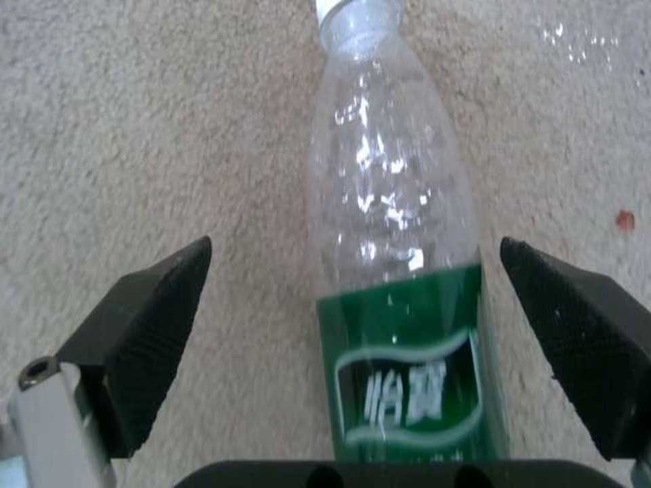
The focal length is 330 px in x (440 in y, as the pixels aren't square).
please estimate depth for pixel (93,36)
In centimetres, please. Answer in a sentence.

From the viewpoint of this photo, pixel (93,36) is 15.0 cm away.

please estimate depth for pixel (116,131)
In centimetres, please. Answer in a sentence.

From the viewpoint of this photo, pixel (116,131) is 14.8 cm away.

please estimate depth for pixel (41,85)
In centimetres, please. Answer in a sentence.

From the viewpoint of this photo, pixel (41,85) is 14.7 cm away.

please estimate depth for pixel (41,80)
In centimetres, please. Answer in a sentence.

From the viewpoint of this photo, pixel (41,80) is 14.7 cm away.

please estimate depth for pixel (48,73)
In centimetres, please. Answer in a sentence.

From the viewpoint of this photo, pixel (48,73) is 14.8 cm away.

please estimate depth for pixel (127,146)
In centimetres, please. Answer in a sentence.

From the viewpoint of this photo, pixel (127,146) is 14.7 cm away.

